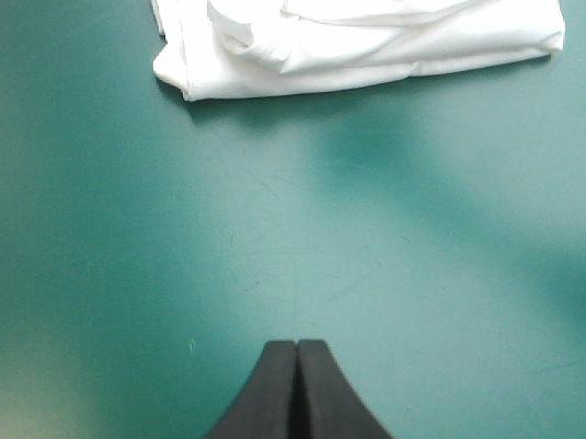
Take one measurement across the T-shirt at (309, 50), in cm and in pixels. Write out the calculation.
Actual size ≈ 27.9 cm
Edges: (161, 50), (561, 50)
Size in the image = 561 − 161 = 400 px
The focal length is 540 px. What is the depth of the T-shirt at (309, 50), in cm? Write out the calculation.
Distance = focal length × actual size / size in the image = 540 × 27.9 / 400 = 37.7 cm
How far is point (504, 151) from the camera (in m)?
0.369
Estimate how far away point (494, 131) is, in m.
0.371
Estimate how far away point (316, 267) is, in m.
0.338
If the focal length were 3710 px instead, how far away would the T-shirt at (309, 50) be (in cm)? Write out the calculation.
Distance = focal length × actual size / size in the image = 3710 × 27.9 / 400 = 258.8 cm
